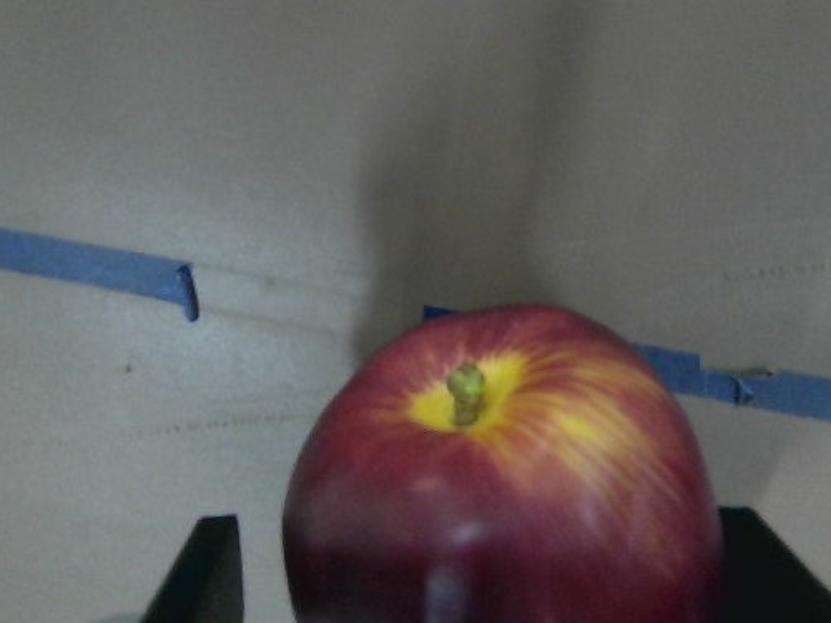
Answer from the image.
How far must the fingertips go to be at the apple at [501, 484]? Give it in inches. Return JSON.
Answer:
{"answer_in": 2.1}
